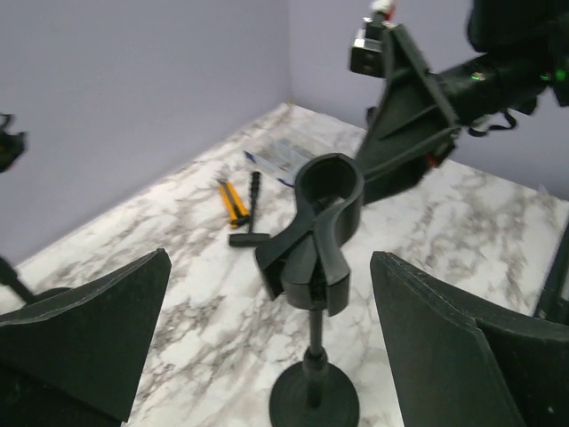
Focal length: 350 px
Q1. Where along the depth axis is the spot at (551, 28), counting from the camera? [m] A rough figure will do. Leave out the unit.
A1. 0.27

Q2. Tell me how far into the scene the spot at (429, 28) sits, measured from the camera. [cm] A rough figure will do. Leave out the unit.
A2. 68

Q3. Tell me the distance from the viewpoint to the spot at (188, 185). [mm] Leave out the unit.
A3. 743

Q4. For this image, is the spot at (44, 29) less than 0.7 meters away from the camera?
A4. yes

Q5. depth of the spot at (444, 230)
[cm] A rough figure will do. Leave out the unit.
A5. 62

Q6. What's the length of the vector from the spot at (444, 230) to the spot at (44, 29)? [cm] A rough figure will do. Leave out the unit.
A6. 71

